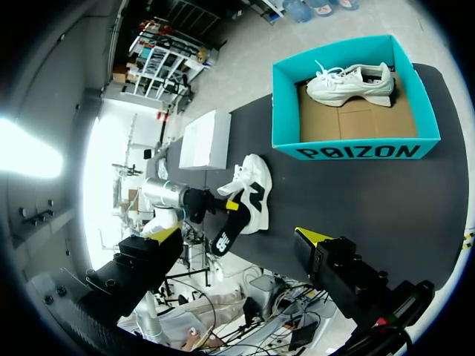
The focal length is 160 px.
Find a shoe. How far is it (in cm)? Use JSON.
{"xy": [251, 178], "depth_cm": 54.1}
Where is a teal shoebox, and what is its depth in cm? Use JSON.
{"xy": [291, 72], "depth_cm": 41.5}
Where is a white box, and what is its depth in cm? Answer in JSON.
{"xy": [206, 135], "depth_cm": 92.9}
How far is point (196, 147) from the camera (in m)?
1.010
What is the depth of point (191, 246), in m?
1.956
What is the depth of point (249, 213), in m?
0.501
